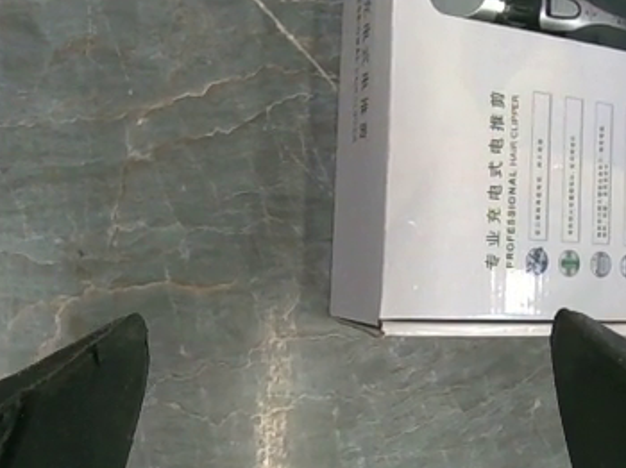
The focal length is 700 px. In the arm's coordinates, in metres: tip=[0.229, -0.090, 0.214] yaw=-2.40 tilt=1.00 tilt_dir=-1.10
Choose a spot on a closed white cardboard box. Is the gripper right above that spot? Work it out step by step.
Closed white cardboard box: pixel (528, 81)
Spot straight below the gripper: (189, 309)
Gap right in the picture ≈ 0.152 m
Gap up in the picture ≈ 0.111 m
Picture right, in the arm's axes = (cos(yaw), sin(yaw)) = (cos(-2.40), sin(-2.40)) = (-0.737, -0.675)
Picture up, in the arm's axes = (-sin(yaw), cos(yaw)) = (0.675, -0.737)
Move = gap right × picture right + gap up × picture up = 0.152 × (-0.737, -0.675) + 0.111 × (0.675, -0.737) = (-0.037, -0.184) m
Goal = tip + move = (0.229, -0.090) + (-0.037, -0.184) = (0.192, -0.274) m
Distance to move = √((-0.037)² + (-0.184)²) = 0.188 m
Lined up (within 0.02 m)? 0.188 ≥ 0.02, so no
